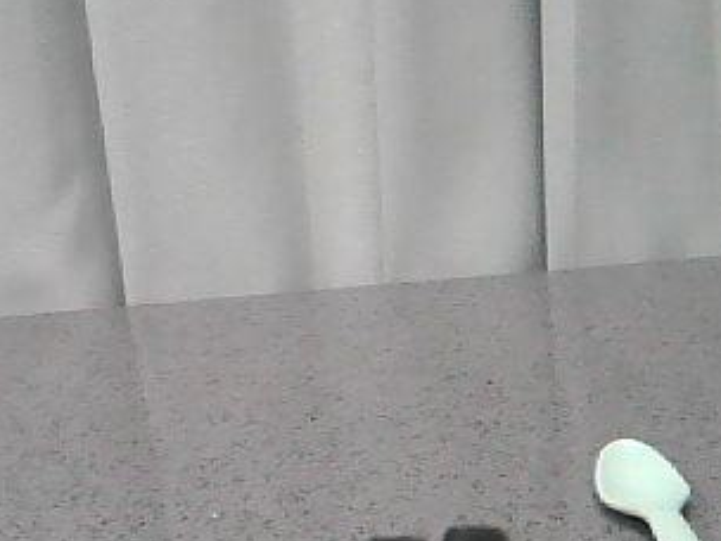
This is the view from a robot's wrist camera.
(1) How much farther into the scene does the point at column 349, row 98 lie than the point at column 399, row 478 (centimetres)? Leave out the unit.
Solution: 27.0
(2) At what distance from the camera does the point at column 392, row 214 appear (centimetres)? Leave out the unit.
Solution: 74.9
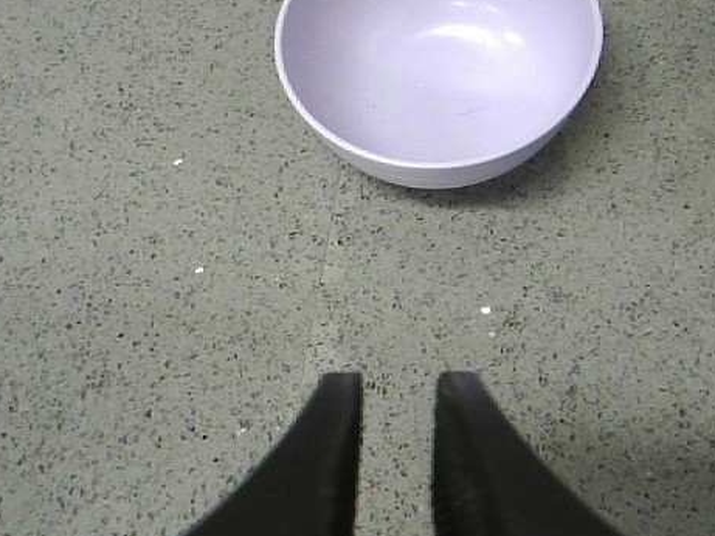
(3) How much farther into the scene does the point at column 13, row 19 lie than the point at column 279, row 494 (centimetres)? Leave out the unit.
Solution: 33.9
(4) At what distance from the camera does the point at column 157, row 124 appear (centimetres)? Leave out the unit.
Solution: 38.0
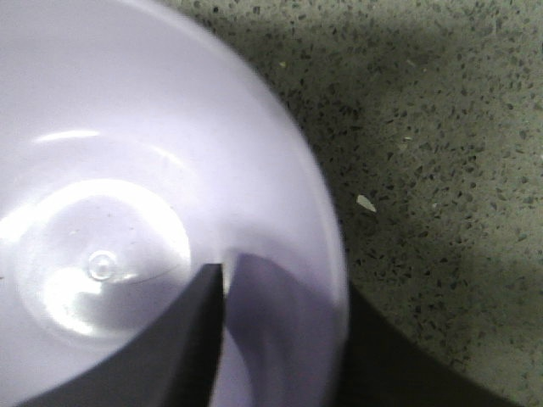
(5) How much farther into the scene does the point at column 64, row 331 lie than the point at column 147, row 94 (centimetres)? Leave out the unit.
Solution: 2.5
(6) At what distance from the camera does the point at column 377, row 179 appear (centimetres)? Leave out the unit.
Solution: 14.0
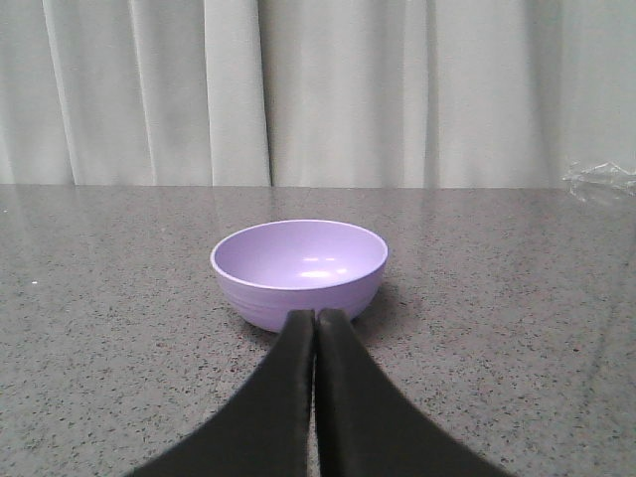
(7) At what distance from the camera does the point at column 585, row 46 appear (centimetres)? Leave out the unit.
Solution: 68.2
